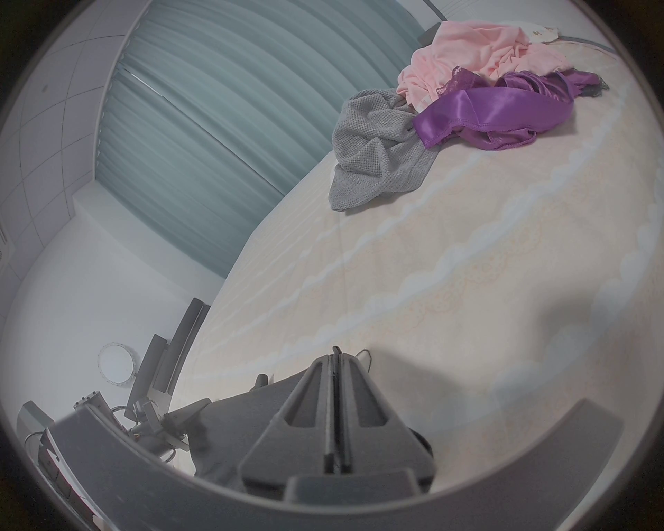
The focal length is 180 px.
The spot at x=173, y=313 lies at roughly 1765 mm from the camera.
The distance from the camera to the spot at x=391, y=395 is 82 mm.
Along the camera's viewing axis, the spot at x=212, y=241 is 1904 mm out.
